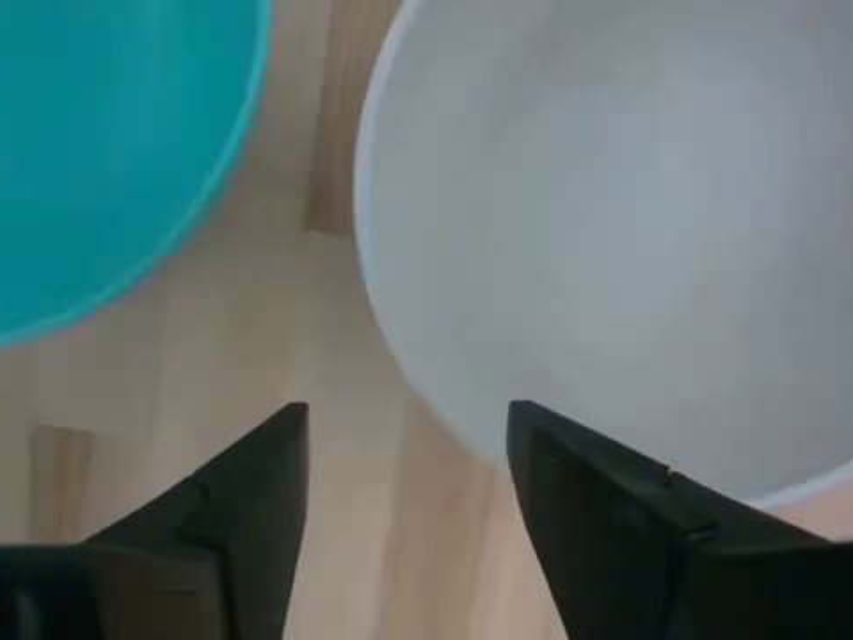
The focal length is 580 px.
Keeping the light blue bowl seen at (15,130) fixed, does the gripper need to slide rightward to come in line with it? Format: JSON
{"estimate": false}
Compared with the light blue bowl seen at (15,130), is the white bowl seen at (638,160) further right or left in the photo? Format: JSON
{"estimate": "right"}
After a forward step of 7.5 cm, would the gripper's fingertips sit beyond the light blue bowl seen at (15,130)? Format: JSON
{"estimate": false}
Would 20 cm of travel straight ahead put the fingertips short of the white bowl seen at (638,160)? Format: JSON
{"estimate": false}
